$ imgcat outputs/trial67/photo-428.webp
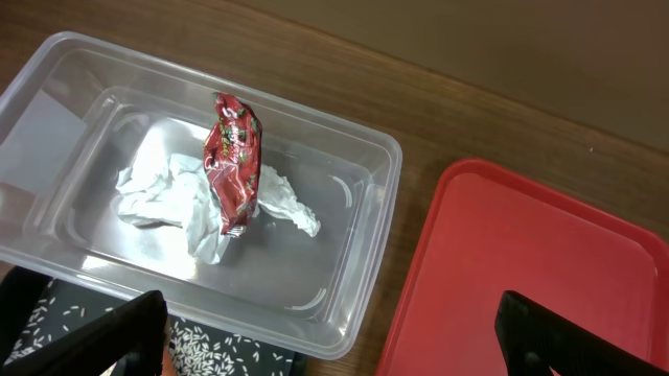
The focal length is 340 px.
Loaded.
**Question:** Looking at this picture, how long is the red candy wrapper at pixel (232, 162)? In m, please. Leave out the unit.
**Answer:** 0.123

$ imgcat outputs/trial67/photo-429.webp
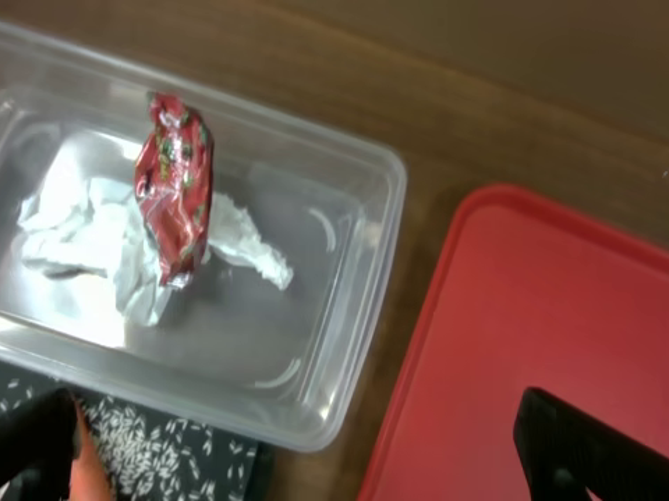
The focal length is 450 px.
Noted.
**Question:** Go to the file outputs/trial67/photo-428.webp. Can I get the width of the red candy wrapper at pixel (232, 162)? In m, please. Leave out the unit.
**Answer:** 0.054

